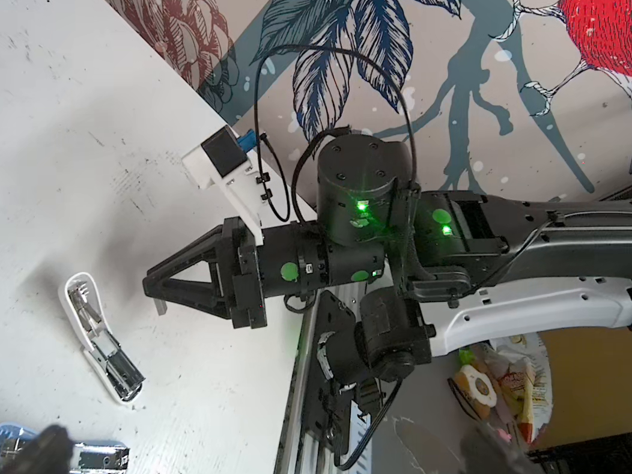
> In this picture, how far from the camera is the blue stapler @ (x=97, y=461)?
Maybe 28.6 centimeters.
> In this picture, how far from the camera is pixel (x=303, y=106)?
Maybe 66.3 centimeters.
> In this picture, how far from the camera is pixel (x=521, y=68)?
Maybe 58.8 centimeters.
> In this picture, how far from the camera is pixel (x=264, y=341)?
Maybe 48.9 centimeters.
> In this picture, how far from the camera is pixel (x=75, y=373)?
Maybe 31.2 centimeters.
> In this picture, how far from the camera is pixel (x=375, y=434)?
Maybe 56.4 centimeters.
